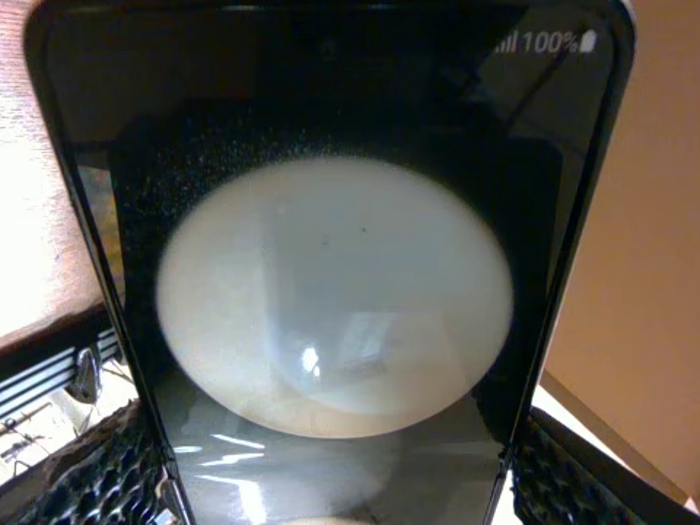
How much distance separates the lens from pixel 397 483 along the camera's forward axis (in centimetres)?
9.6

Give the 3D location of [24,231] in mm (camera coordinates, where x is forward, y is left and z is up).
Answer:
(275, 192, 18)

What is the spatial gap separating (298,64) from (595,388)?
94.2 centimetres

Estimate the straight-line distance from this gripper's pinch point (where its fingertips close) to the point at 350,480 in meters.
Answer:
0.010

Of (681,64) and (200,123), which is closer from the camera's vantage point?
(200,123)

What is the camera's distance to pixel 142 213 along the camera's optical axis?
0.067 metres

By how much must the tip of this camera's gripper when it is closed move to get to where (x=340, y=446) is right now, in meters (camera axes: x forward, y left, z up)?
(-0.006, 0.000, -0.001)

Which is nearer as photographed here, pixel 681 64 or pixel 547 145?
pixel 547 145

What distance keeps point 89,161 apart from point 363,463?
0.071 metres

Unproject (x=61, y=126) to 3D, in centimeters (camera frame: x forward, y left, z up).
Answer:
(6.0, 3.7, 1.8)

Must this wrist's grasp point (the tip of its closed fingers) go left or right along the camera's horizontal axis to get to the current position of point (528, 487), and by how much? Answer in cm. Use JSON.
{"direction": "right", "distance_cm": 3.6}

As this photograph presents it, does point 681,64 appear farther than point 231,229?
Yes

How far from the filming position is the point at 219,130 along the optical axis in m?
0.061

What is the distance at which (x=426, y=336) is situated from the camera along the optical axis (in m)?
0.077

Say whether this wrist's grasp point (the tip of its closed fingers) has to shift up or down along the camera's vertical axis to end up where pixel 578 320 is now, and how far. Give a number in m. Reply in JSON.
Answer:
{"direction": "down", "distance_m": 0.066}

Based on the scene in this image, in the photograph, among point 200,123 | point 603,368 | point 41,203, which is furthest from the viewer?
point 603,368

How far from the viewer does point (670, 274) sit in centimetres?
72.9

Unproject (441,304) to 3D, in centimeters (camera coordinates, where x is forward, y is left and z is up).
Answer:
(7.4, -1.4, -0.6)

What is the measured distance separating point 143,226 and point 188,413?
0.037 metres

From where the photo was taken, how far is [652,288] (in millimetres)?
748

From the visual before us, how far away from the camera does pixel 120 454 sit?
0.075 meters

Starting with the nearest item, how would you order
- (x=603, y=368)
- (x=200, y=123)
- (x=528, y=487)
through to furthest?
(x=200, y=123), (x=528, y=487), (x=603, y=368)

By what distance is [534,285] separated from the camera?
0.073m

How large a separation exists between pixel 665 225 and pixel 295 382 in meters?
0.800

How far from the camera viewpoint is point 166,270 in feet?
0.232

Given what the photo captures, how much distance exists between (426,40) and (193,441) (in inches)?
3.11

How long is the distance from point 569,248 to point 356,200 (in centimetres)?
3.2
